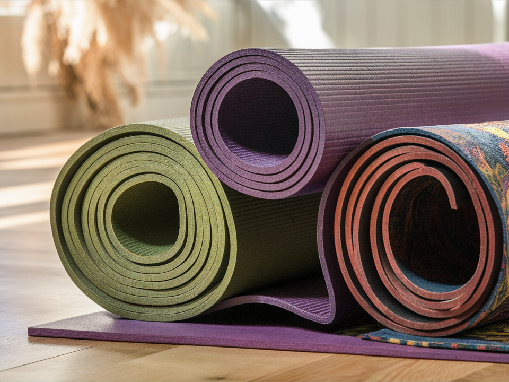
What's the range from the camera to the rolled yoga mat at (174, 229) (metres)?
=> About 0.857 metres.
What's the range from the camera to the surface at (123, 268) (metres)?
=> About 0.801 metres.
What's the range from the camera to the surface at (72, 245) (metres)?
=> About 0.811 metres.
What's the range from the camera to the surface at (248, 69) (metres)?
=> About 0.746 metres.
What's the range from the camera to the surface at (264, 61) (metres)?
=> About 0.736 metres.
